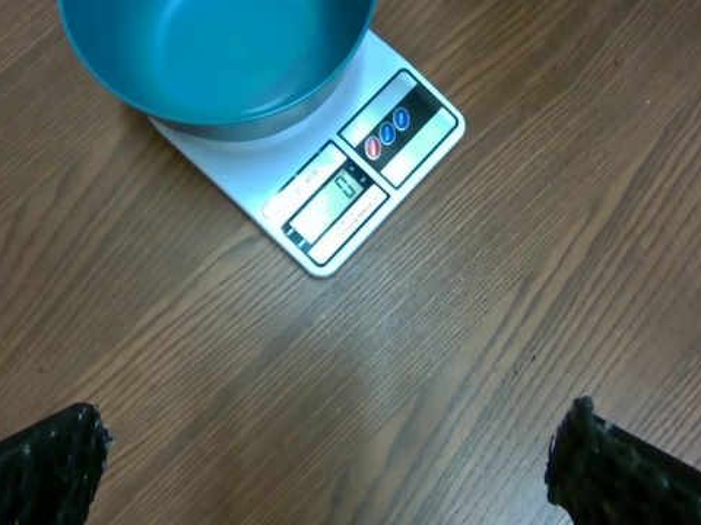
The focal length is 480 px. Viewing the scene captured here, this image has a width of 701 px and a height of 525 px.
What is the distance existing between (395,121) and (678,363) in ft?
0.83

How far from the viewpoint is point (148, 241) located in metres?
0.32

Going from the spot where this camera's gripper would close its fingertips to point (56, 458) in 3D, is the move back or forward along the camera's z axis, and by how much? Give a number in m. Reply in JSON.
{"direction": "back", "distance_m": 0.017}

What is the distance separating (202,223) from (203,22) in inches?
5.16

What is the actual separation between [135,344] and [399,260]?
18.5cm

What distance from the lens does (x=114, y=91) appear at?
22.8 centimetres

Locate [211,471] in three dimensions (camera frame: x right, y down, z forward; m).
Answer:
(-0.089, 0.134, 0.298)

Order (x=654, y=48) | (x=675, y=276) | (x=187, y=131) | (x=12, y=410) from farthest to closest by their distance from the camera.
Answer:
1. (x=654, y=48)
2. (x=675, y=276)
3. (x=12, y=410)
4. (x=187, y=131)

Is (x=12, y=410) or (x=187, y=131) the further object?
(x=12, y=410)

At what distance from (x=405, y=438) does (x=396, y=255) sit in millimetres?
120

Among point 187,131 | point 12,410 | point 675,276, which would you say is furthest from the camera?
point 675,276

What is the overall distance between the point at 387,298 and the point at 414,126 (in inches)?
4.66

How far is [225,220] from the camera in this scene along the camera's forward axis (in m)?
0.33

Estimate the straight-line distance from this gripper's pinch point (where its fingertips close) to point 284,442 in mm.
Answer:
227

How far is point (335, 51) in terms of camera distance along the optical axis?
0.963ft

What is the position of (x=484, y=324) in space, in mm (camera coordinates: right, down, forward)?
(90, 42, 323)

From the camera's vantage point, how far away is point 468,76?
35.2 cm

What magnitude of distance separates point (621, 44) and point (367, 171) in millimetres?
225

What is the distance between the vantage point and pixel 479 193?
338mm

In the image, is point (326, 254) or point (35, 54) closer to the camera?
point (326, 254)

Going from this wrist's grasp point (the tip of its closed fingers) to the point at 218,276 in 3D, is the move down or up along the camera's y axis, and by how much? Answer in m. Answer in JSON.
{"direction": "up", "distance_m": 0.025}

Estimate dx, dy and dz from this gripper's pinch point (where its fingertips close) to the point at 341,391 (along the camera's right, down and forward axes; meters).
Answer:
(-0.003, 0.051, 0.215)

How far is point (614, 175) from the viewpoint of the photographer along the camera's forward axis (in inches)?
13.57

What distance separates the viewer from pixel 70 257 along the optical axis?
315mm

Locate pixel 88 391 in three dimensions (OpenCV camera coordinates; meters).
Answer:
(-0.171, 0.084, 0.302)

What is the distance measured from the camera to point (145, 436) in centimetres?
29.9

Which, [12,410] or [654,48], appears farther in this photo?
[654,48]
